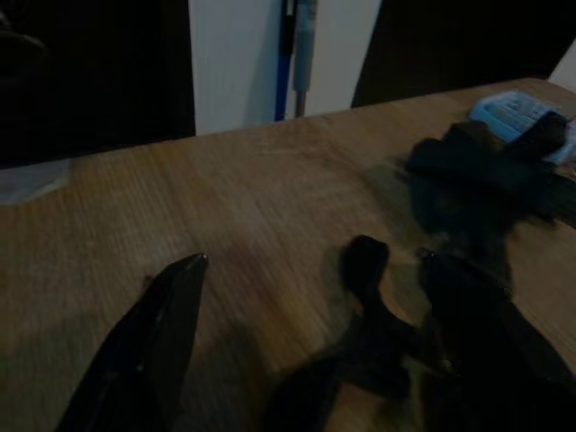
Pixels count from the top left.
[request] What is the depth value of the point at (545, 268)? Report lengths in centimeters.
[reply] 18.6 centimeters
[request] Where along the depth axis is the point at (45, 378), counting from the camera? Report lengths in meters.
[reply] 0.120 meters
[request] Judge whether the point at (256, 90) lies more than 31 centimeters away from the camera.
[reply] yes
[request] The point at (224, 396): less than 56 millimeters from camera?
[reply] no
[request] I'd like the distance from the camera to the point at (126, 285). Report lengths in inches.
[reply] 5.9 inches
